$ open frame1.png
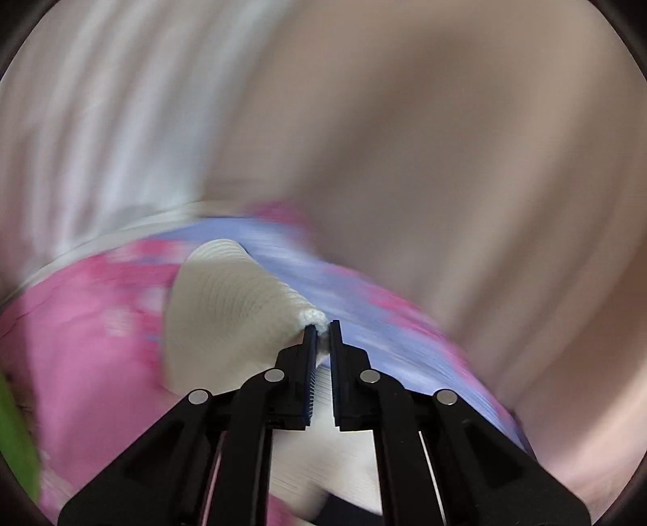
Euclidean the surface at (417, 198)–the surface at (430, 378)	274mm
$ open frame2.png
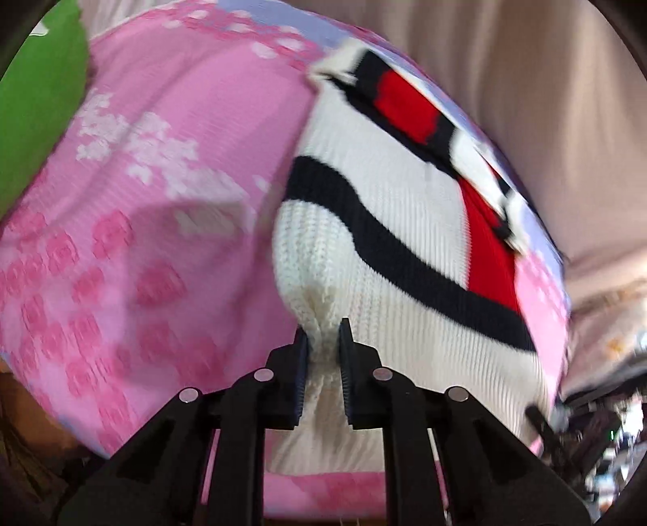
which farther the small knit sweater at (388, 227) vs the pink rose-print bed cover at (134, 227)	the small knit sweater
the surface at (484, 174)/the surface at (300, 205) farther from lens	the surface at (484, 174)
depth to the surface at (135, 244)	125mm
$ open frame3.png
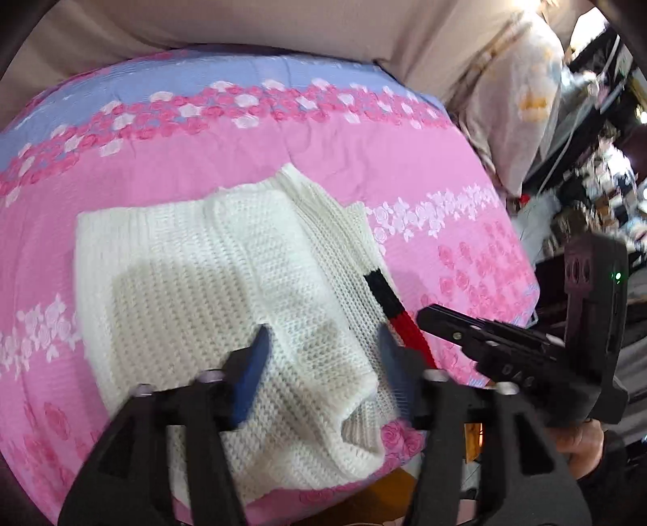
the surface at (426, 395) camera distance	71mm
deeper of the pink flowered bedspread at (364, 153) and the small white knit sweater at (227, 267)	the pink flowered bedspread
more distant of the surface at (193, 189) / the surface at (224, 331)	the surface at (193, 189)
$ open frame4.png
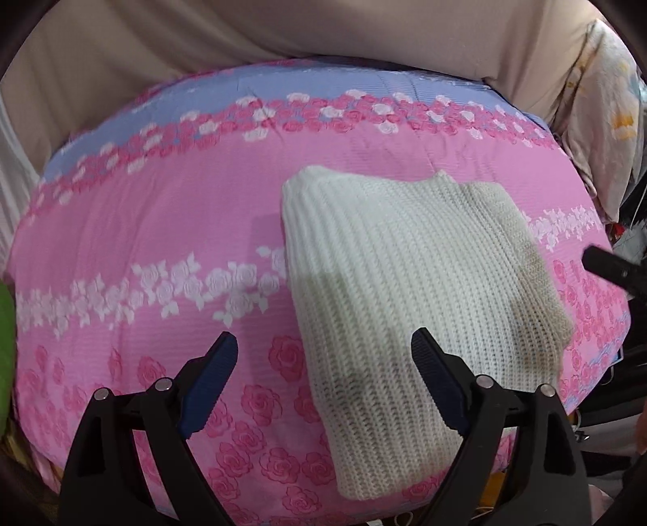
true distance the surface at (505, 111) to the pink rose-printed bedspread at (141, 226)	772mm
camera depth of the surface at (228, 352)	98mm
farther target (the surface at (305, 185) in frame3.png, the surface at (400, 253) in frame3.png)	the surface at (400, 253) in frame3.png
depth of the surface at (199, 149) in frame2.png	158mm
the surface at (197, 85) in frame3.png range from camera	284mm
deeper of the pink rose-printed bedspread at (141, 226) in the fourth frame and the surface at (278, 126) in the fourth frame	the surface at (278, 126) in the fourth frame
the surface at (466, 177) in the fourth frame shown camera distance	295mm
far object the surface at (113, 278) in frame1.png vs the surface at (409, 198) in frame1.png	the surface at (409, 198) in frame1.png
